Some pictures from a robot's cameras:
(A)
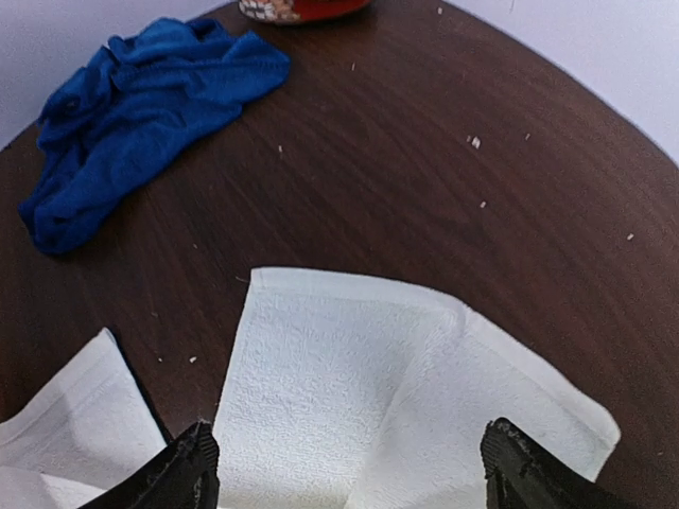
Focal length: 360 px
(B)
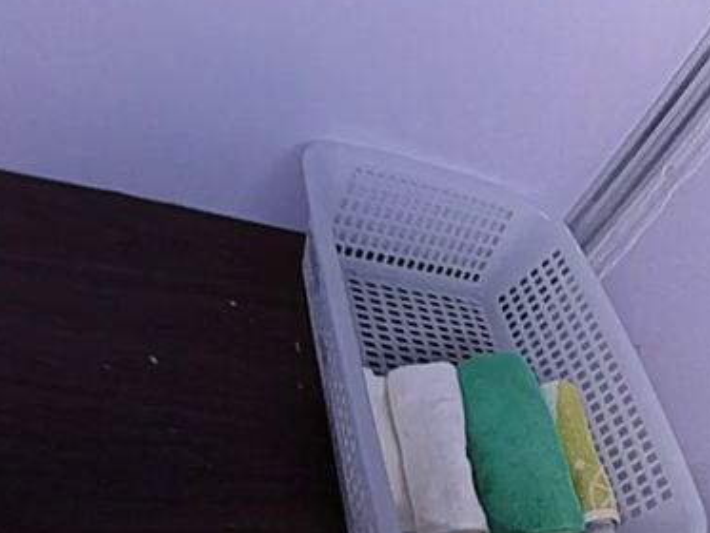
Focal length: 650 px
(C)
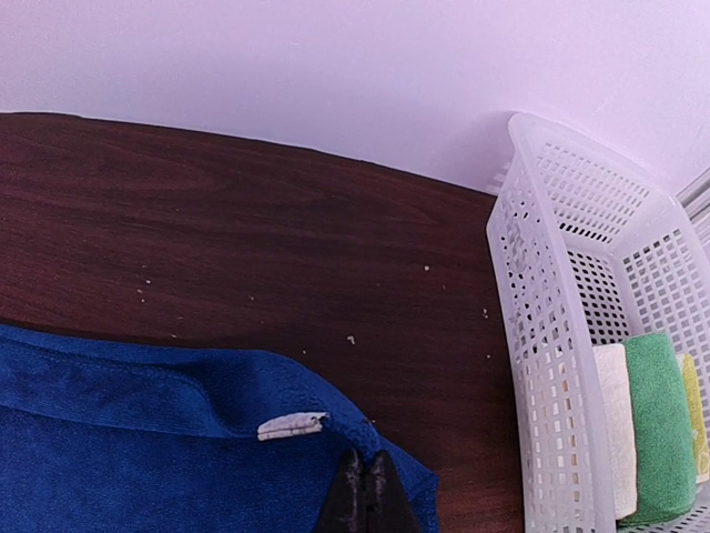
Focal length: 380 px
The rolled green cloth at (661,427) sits 0.201 m from the camera.
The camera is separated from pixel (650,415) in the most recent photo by 0.210 m.
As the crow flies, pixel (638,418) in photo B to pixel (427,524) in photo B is 0.196 m.
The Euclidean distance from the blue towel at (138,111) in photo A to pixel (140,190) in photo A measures 0.070 m.
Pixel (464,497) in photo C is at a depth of 0.207 m.
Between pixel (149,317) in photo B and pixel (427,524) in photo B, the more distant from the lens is pixel (149,317) in photo B.
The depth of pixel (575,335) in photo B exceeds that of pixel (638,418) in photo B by 0.073 m.
